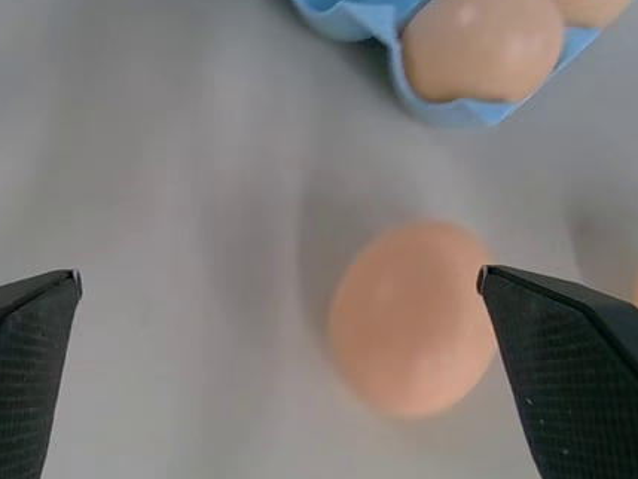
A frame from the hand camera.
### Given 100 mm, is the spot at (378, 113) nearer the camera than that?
No

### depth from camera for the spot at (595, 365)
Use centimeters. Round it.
7 cm

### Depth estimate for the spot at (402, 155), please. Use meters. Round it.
0.20 m

